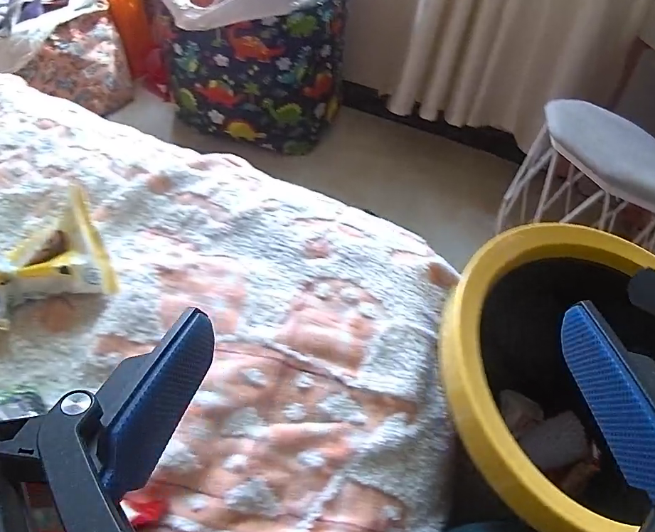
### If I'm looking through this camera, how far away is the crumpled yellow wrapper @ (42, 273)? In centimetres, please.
Roughly 21.2 centimetres from the viewpoint.

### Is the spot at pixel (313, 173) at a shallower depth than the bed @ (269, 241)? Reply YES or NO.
NO

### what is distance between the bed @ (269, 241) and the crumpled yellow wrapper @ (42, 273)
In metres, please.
Straight line: 0.151 metres.

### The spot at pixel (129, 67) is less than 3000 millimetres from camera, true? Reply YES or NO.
YES

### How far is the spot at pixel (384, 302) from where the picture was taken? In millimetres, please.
The camera is 278 millimetres from the spot at pixel (384, 302).

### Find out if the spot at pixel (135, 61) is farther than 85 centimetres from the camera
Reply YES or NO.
YES

